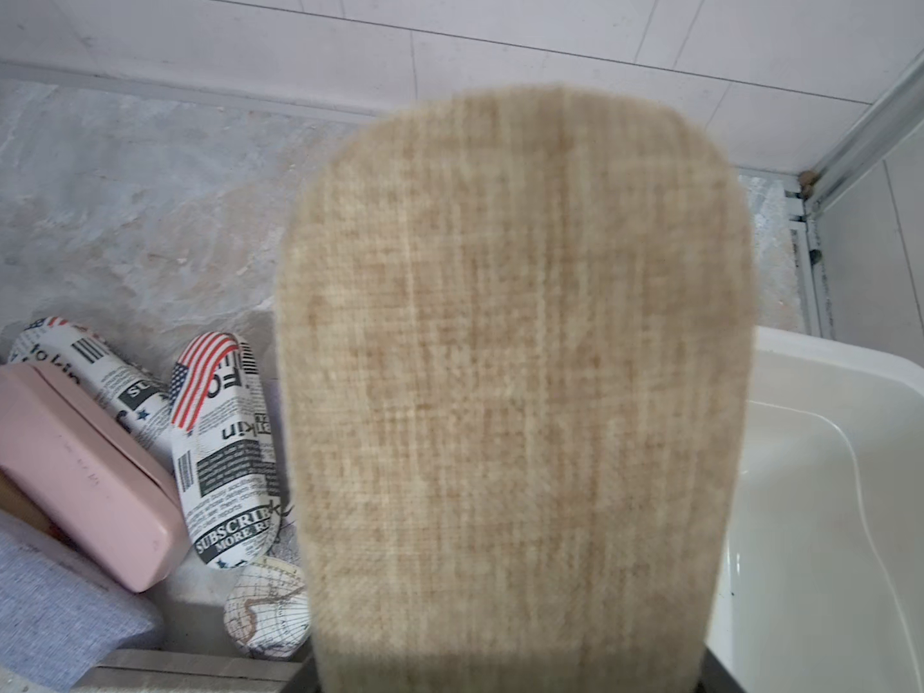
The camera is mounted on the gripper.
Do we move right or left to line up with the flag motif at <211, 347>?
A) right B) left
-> B
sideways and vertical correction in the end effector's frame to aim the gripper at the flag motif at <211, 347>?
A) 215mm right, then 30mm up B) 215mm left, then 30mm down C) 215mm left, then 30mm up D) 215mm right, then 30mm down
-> B
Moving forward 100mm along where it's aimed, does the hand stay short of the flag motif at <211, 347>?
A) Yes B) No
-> A
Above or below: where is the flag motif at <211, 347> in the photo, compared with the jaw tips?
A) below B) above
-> B
